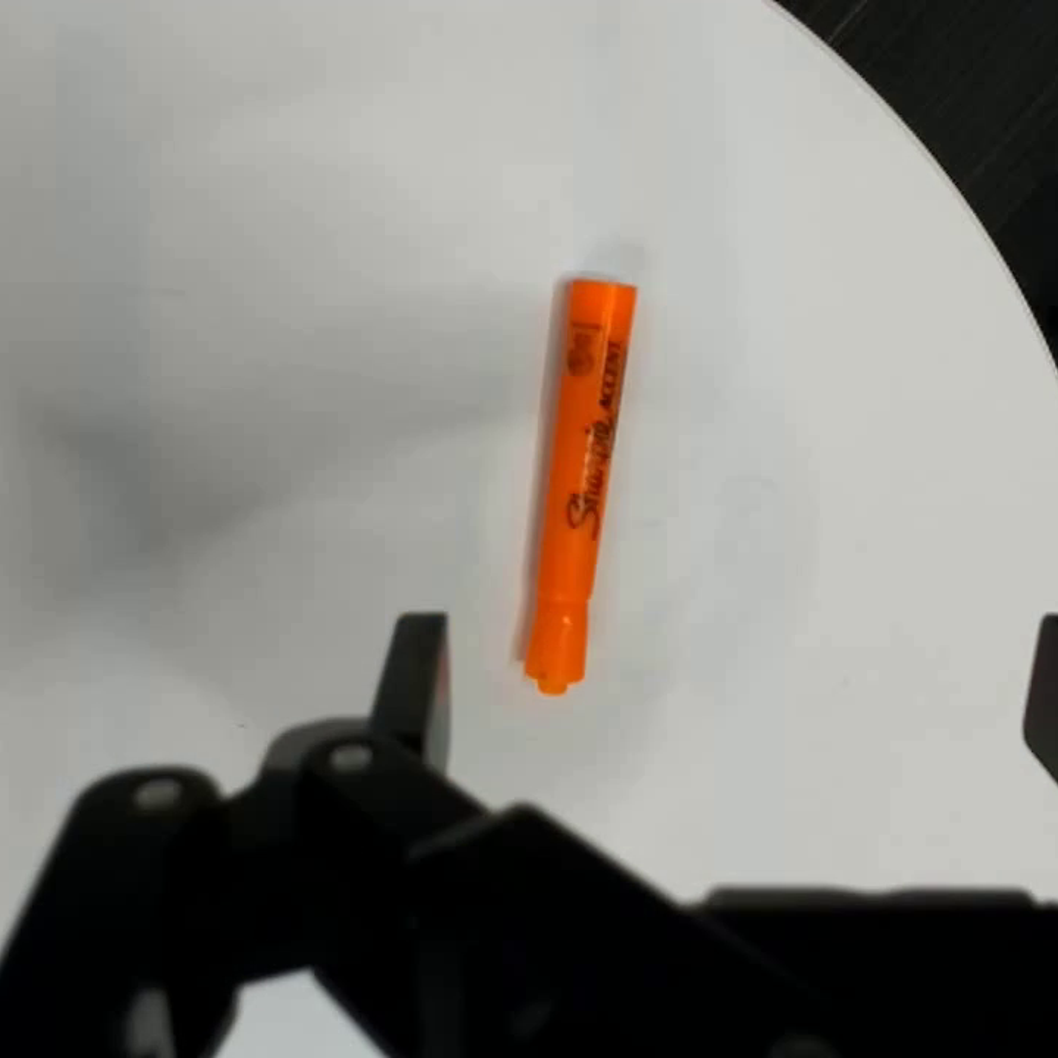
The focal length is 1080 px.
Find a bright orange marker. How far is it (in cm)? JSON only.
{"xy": [601, 303], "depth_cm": 29.6}
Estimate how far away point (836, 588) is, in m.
0.352
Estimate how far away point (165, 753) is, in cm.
30.4
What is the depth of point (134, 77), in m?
0.261
